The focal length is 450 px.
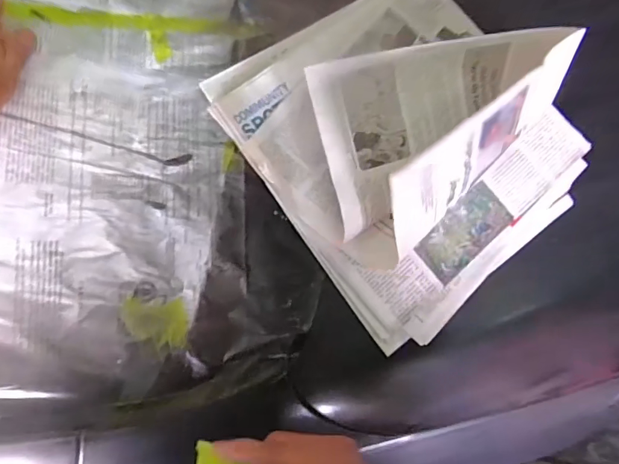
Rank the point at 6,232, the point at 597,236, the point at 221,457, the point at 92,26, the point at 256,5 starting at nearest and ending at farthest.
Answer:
the point at 221,457
the point at 6,232
the point at 92,26
the point at 256,5
the point at 597,236

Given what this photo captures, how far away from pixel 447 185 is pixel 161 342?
295 millimetres

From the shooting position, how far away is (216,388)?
44.1cm

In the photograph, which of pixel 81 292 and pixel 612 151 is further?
pixel 612 151

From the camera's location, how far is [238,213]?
456mm

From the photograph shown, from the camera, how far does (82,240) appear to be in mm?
402

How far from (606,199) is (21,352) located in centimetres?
84.0

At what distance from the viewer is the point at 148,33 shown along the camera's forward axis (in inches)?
18.29

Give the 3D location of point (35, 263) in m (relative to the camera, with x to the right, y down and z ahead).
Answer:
(-0.234, 0.026, 0.383)

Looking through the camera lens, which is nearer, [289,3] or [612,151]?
[289,3]

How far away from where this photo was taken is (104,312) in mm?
404

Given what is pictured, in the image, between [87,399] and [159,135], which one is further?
[159,135]

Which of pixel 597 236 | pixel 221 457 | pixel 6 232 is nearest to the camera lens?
pixel 221 457

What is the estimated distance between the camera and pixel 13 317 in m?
0.371

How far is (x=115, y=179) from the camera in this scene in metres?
0.423

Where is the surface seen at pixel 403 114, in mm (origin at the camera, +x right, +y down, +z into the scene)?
(92, -116, 444)

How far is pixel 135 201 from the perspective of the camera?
1.400ft

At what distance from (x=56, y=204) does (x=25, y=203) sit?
0.024 metres

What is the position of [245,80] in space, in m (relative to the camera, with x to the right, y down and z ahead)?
(-0.068, -0.160, 0.468)

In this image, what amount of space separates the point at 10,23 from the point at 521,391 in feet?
2.156

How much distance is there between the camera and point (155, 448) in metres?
0.425

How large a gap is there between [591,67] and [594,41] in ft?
0.164

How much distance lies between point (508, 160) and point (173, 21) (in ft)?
1.310
